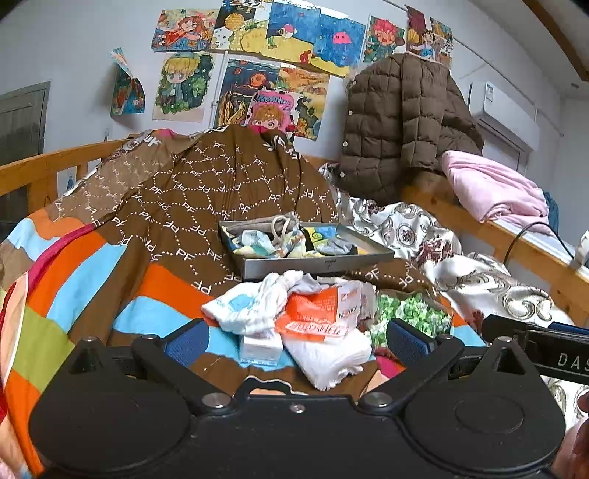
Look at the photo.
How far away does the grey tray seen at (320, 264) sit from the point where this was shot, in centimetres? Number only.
53.5
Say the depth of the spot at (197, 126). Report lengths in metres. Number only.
1.198
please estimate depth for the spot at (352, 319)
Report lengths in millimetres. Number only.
341
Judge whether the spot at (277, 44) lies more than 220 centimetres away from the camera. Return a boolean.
False
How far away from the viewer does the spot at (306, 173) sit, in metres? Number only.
0.899
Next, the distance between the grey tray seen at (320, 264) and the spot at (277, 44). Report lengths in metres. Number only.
1.219
